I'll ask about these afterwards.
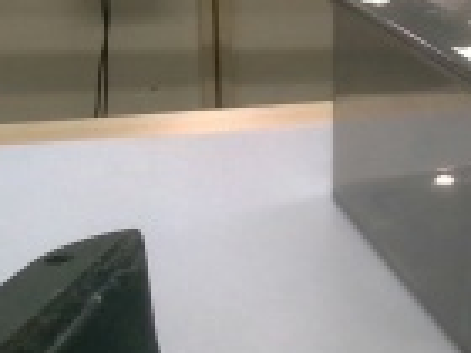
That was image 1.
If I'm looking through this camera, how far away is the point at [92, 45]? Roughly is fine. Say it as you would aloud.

one hundred forty-nine centimetres

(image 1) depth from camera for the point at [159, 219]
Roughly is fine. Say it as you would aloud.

thirty-five centimetres

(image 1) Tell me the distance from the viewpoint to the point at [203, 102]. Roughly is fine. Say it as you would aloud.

one hundred sixty-one centimetres

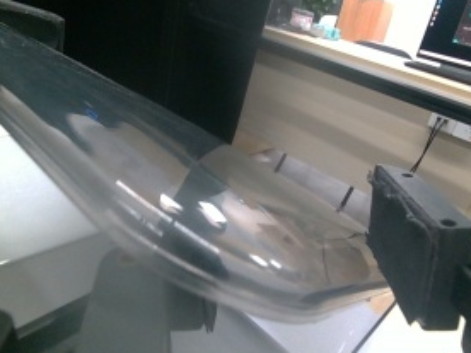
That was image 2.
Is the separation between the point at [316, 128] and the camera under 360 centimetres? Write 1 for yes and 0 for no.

1

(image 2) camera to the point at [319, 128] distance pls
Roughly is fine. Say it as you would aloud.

one hundred fifty-three centimetres

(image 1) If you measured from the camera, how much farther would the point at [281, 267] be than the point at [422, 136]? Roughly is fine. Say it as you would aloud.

five centimetres

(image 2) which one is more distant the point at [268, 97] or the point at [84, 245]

the point at [268, 97]

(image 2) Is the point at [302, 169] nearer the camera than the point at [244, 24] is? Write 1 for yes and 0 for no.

0

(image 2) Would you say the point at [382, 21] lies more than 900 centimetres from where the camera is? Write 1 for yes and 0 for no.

0

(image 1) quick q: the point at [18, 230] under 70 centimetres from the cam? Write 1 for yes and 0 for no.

1

